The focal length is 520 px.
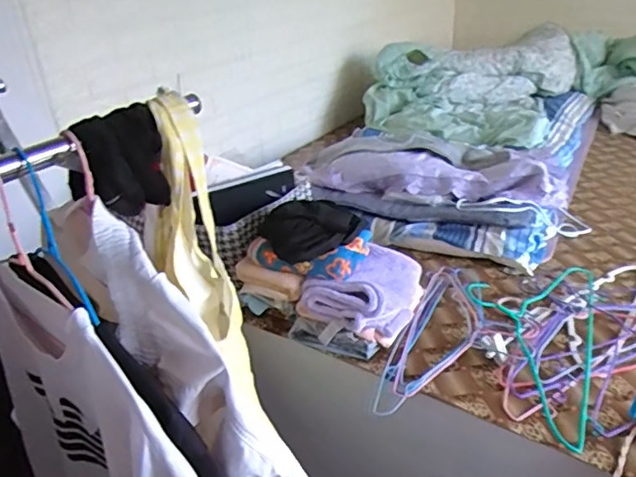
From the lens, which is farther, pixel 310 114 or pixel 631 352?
pixel 310 114

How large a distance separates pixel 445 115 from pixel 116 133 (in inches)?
57.49

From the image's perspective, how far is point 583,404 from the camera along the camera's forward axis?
81.1cm

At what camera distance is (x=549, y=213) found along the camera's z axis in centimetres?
130.9

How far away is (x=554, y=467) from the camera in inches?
30.31

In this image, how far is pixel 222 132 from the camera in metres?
1.578

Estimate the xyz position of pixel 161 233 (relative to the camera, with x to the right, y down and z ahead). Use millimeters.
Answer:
(-229, -7, 758)

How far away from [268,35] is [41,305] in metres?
1.171

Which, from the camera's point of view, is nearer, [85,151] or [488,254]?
[85,151]

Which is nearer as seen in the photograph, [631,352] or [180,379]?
[180,379]

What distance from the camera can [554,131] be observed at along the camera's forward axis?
1.730 meters

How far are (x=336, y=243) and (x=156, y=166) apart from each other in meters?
0.427

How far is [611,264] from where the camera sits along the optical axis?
118.3 centimetres

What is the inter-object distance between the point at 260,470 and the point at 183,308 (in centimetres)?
18.9

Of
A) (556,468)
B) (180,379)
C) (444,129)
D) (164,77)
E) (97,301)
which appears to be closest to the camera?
(180,379)

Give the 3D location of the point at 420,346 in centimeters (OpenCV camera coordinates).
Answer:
(18.9, 19.9, 97.2)

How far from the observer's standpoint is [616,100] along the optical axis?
2034mm

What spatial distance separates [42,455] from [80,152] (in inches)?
22.79

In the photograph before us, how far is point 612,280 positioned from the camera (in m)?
1.114

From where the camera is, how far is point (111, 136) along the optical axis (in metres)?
0.563

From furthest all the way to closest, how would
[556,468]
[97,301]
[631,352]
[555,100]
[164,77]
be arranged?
[555,100] > [164,77] > [631,352] > [556,468] > [97,301]

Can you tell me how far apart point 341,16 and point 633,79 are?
1.252 meters

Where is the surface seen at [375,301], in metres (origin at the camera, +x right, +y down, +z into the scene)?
(0.099, 0.109, 0.907)
